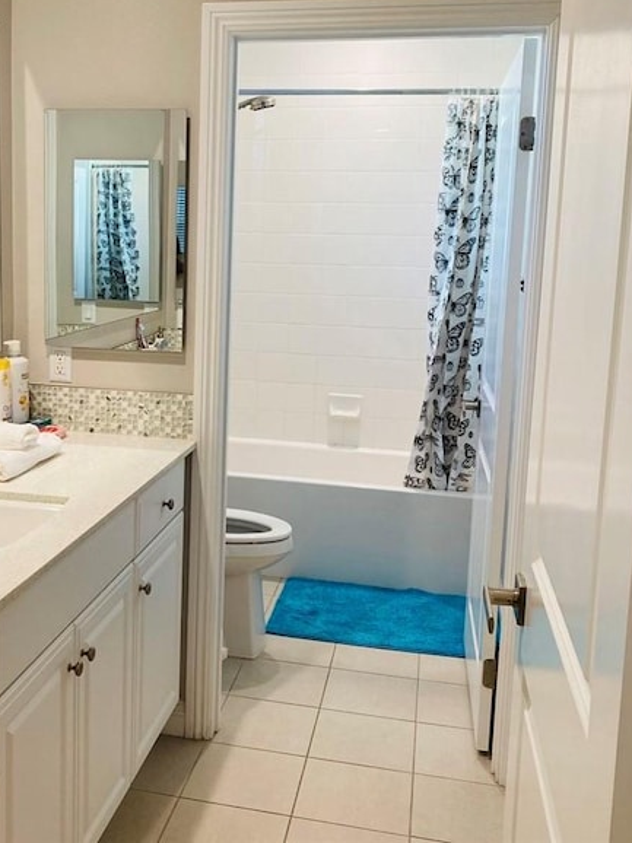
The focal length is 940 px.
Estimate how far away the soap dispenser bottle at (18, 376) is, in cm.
276.4
